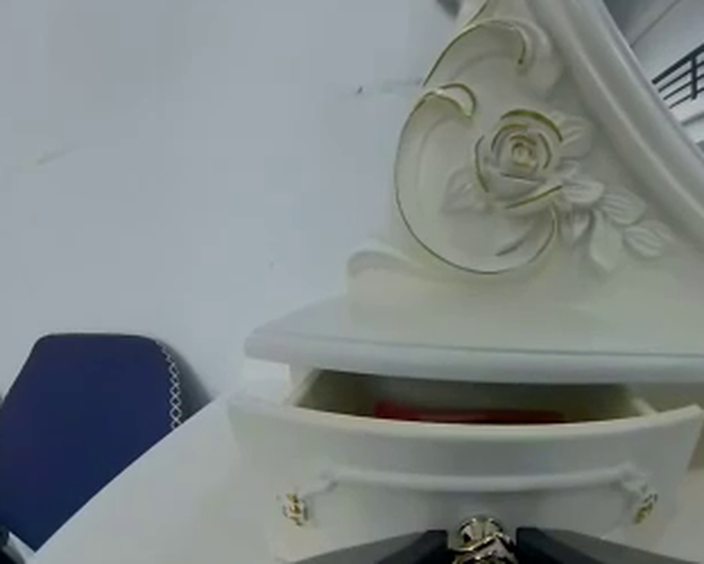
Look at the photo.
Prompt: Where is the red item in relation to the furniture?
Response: The red item is inside the partly open drawer.

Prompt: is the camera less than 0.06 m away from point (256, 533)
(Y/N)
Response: N

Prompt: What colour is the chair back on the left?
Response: Dark blue

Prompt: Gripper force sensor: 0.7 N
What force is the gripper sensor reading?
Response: The gripper force sensor reads 0.7 N.

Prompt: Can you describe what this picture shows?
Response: A gripper is at the knob of a partly open drawer in an ornate white piece of furniture with a carved rose and gold trim, with a chair back by a pale wall to the left.

